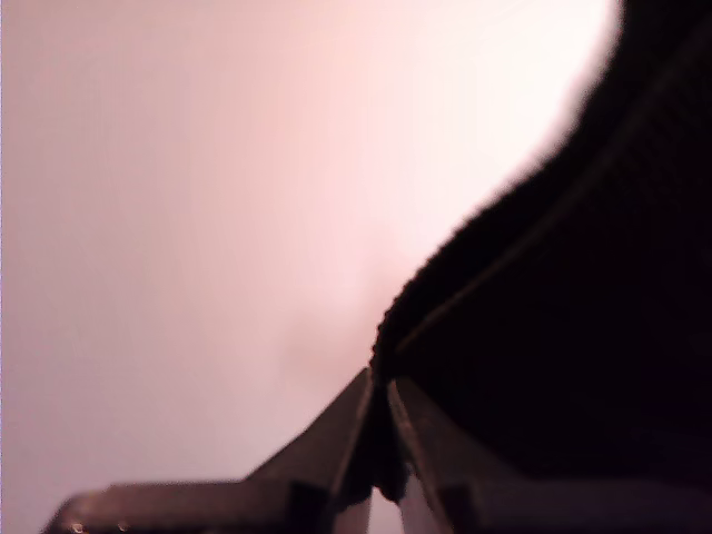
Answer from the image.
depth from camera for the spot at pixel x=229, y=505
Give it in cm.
The camera is 5.5 cm from the spot at pixel x=229, y=505.
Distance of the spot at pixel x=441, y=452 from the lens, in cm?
Looks like 8.7 cm.
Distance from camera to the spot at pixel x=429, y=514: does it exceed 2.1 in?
Yes.
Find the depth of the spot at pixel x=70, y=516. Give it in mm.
Somewhere near 54 mm.
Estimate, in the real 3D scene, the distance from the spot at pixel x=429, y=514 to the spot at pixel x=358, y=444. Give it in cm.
It comes to 2.2 cm.
